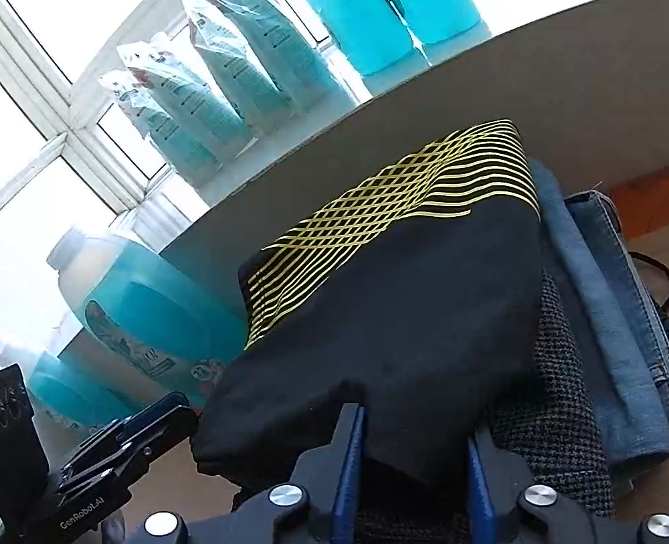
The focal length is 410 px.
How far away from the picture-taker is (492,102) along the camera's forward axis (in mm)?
298

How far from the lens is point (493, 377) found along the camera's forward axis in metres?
0.113

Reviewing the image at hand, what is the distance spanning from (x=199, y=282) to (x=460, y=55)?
345mm

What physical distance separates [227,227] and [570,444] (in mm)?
358

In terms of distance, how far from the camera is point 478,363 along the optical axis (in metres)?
0.118

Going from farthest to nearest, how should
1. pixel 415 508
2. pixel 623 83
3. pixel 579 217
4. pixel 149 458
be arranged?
pixel 623 83 > pixel 579 217 > pixel 149 458 > pixel 415 508

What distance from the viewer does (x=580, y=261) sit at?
189 mm

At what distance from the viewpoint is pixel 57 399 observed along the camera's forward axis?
0.555 metres

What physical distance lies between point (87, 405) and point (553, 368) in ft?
2.257

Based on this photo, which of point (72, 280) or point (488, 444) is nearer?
point (488, 444)

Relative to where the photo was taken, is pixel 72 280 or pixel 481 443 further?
pixel 72 280

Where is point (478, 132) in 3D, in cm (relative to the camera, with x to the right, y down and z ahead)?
(8.4, -8.7, 23.0)

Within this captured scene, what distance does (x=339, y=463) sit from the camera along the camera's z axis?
3.41 inches

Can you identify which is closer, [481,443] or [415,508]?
[481,443]

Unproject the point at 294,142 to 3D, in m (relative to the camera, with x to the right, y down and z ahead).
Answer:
(-0.038, -0.115, 0.355)

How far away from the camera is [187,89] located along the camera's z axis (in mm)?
474

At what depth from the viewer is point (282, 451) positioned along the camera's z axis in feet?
0.511

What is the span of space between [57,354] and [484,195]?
678 mm

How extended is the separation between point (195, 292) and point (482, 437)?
14.85 inches

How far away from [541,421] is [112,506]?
0.218 metres

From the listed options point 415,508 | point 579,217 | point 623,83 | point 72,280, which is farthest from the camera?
point 72,280

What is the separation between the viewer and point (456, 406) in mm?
108

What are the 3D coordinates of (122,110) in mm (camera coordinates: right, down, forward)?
(-287, -216, 465)
